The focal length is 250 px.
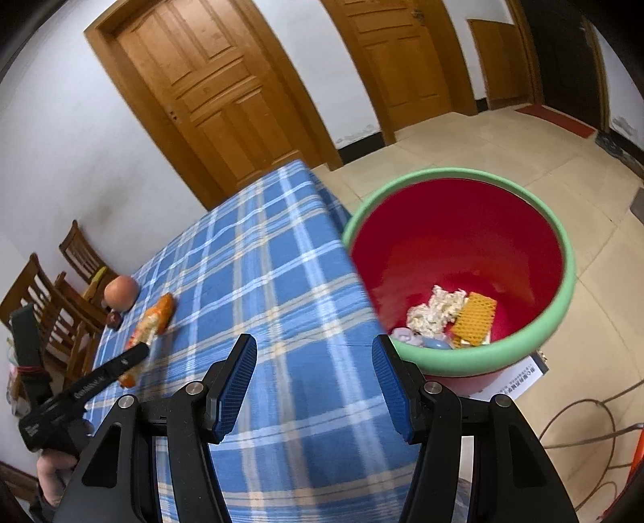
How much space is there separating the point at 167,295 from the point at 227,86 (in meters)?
1.647

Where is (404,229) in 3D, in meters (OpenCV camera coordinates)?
(0.116, -0.061, 0.313)

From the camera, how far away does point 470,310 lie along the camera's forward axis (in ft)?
1.116

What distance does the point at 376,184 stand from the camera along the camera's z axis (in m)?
1.301

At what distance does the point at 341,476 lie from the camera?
10.9 cm

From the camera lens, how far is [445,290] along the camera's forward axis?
397 millimetres

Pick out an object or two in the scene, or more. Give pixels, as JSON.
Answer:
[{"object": "tiled floor", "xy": [523, 141]}]

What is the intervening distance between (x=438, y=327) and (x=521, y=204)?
23.5 centimetres

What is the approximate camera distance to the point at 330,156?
1.544m

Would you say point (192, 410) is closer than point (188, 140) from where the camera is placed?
Yes

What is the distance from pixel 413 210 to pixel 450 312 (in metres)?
0.192

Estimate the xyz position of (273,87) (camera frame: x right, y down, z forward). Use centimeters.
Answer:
(-29.1, -126.6, 130.7)

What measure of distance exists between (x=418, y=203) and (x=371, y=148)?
151.9 cm

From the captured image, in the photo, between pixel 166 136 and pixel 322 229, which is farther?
pixel 166 136

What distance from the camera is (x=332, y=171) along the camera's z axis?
5.279 ft

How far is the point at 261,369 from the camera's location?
0.182m

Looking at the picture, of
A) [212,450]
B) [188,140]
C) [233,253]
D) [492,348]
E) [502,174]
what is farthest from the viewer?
[188,140]

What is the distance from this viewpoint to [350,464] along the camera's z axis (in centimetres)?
11.2
